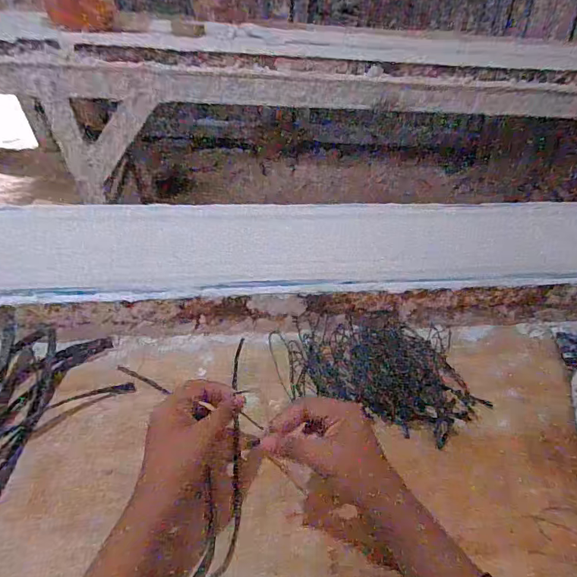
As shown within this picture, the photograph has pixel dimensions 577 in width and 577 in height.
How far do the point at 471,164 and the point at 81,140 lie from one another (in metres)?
1.249

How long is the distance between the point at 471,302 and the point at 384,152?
3.719 feet

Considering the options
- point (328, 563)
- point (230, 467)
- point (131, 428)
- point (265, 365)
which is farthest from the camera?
point (265, 365)

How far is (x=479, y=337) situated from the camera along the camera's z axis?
0.562 metres

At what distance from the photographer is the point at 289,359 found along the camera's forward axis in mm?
534

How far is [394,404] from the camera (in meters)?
0.478

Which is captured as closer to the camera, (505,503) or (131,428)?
(505,503)

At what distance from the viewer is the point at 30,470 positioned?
440 millimetres

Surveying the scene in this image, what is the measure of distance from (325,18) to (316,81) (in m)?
1.039

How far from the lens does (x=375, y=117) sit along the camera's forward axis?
146.8cm

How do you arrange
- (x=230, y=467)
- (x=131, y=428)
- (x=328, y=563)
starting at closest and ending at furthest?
1. (x=328, y=563)
2. (x=230, y=467)
3. (x=131, y=428)

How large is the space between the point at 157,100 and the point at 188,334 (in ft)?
3.484

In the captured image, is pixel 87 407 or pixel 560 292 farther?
pixel 560 292

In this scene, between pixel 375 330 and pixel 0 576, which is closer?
pixel 0 576

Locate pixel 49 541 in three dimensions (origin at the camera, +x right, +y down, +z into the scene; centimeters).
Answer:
(-20.7, 22.5, 39.5)

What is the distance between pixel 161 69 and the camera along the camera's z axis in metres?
1.328

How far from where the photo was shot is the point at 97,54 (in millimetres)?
1296

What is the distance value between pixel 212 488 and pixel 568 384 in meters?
0.429

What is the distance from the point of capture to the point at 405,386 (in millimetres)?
494

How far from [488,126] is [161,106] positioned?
40.13 inches

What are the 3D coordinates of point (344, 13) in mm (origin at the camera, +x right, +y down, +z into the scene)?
(284, -1298, 2120)

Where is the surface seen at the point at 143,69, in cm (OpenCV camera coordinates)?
(-40.0, -61.4, 132.5)

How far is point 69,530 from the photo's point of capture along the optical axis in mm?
401
